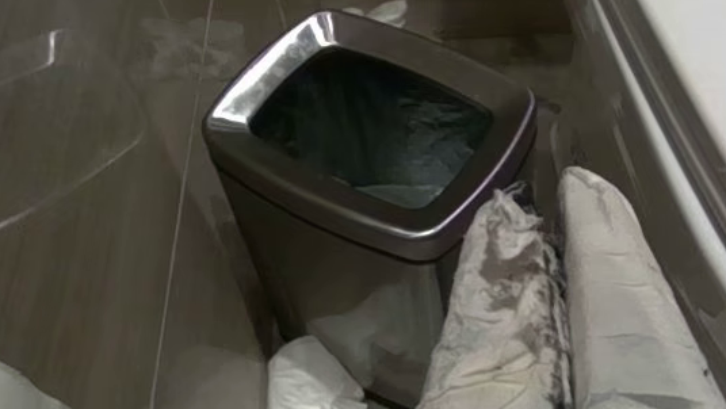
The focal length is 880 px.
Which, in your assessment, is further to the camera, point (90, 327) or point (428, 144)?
point (428, 144)

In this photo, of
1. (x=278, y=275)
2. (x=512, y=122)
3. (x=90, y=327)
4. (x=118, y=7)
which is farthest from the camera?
(x=278, y=275)

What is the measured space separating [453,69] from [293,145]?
0.479ft

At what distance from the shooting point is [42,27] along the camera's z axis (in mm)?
456

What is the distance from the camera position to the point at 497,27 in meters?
1.119

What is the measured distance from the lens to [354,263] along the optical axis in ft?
2.095

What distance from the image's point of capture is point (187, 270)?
0.650 m

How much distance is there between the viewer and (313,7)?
1.108 metres

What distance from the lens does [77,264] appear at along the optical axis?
0.471 meters

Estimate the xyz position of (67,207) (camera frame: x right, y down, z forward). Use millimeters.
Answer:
(-148, 3, 466)

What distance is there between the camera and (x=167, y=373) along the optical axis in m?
0.589

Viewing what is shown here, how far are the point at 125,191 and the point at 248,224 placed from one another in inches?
6.09

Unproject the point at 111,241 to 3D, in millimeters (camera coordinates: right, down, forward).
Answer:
(-141, 22, 518)

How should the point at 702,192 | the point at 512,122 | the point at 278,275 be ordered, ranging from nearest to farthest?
the point at 702,192, the point at 512,122, the point at 278,275

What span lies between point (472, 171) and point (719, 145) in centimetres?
24.5

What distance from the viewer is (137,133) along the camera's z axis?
57.4cm

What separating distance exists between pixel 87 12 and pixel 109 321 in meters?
0.170

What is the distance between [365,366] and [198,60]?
29.5 cm

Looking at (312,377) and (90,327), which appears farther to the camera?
(312,377)

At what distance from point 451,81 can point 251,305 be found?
0.289 metres

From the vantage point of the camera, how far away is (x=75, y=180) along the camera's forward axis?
0.480 m

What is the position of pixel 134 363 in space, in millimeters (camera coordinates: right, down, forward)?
(-135, 95, 538)

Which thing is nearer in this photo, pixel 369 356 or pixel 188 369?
pixel 188 369
